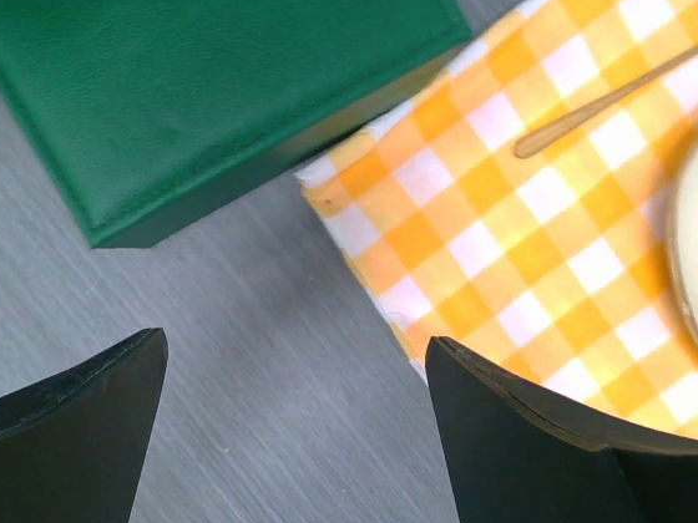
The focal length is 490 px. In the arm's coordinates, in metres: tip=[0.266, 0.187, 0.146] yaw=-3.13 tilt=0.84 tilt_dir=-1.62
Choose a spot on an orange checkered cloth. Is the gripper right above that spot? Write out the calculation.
Orange checkered cloth: pixel (531, 259)
Where the gripper would land: (283, 310)
Error right in the image ≈ 0.142 m
Error up in the image ≈ 0.029 m
Image right, in the arm's axes = (cos(yaw), sin(yaw)) = (cos(-3.13), sin(-3.13)) = (-1.000, -0.012)
Image up, in the arm's axes = (-sin(yaw), cos(yaw)) = (0.012, -1.000)
Move = error right · image right + error up · image up = 0.142 · (-1.000, -0.012) + 0.029 · (0.012, -1.000) = (-0.142, -0.031) m
Target = tip + move = (0.266, 0.187) + (-0.142, -0.031) = (0.124, 0.156) m
Length of the move = √((-0.142)² + (-0.031)²) = 0.145 m
Lined up (within 0.02 m)? 0.145 ≥ 0.02, so no
